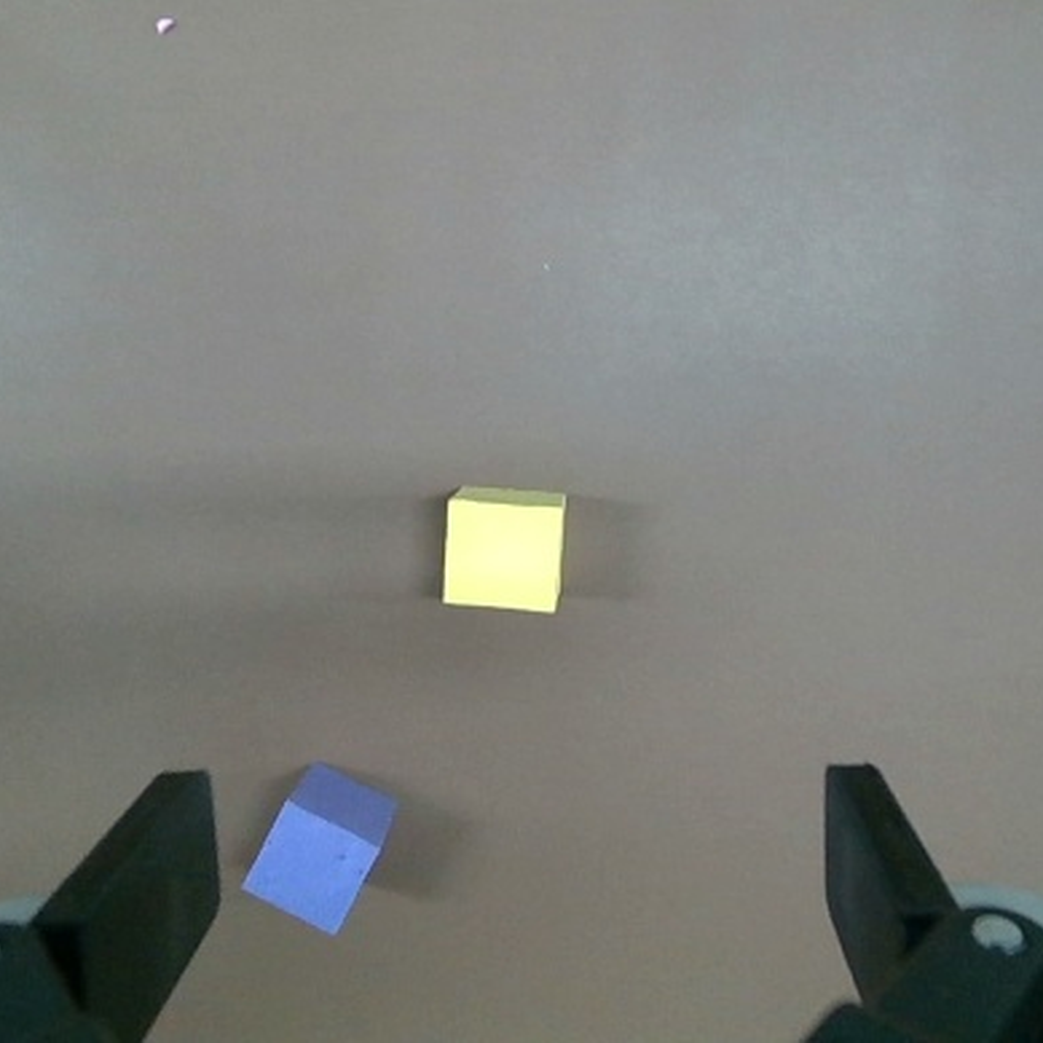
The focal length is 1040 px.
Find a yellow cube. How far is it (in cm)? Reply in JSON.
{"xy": [505, 532], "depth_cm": 57.6}
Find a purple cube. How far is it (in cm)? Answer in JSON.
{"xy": [320, 853], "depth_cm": 58.5}
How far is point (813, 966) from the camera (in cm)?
64.7
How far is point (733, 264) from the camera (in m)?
0.621
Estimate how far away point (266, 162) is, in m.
0.621
